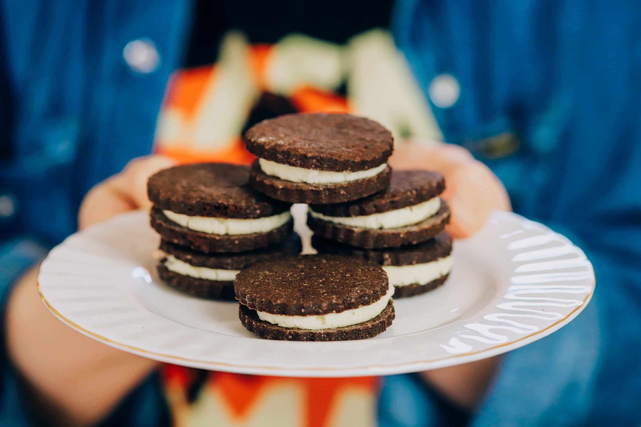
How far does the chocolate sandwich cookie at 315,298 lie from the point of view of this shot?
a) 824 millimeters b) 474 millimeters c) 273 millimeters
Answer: c)
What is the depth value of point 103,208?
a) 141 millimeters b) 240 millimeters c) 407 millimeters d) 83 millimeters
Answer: c)
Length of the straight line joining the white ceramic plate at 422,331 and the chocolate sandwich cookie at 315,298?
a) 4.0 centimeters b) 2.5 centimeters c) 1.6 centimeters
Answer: a)
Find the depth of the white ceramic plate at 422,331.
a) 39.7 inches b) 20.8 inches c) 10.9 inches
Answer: c)
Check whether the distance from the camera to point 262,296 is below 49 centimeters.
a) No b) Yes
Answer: b)
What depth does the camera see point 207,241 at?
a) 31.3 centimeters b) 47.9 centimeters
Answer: a)
